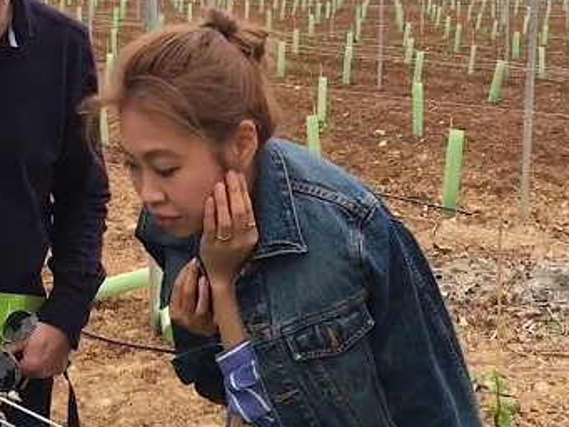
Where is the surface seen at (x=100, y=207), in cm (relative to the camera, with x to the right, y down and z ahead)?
(-34, -1, 192)

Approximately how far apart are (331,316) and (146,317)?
10.0 ft

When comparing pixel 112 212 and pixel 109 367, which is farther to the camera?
pixel 112 212

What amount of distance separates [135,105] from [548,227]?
180 inches

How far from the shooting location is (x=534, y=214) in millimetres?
5829

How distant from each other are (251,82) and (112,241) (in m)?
4.00

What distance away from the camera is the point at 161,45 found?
1.29 meters

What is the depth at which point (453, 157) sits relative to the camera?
5.34 metres

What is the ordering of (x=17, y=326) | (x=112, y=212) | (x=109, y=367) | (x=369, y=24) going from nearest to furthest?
(x=17, y=326), (x=109, y=367), (x=112, y=212), (x=369, y=24)

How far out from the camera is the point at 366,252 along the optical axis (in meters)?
1.32

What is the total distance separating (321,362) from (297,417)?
0.08 m

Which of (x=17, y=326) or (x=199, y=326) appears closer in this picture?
(x=199, y=326)

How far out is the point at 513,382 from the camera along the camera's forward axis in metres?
3.68

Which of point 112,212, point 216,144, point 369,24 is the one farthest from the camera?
point 369,24

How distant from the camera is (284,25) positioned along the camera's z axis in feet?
59.6

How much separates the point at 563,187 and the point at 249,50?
526cm

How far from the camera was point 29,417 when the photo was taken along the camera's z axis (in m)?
1.88

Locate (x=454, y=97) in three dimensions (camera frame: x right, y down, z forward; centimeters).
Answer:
(165, -112, 997)

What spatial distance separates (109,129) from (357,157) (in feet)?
5.74

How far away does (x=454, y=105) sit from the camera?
9.23 meters

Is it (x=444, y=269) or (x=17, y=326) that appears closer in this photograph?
(x=17, y=326)

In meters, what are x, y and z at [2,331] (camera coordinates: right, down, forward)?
(-0.48, 0.20, 1.74)

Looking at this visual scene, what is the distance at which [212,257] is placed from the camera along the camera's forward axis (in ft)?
4.34
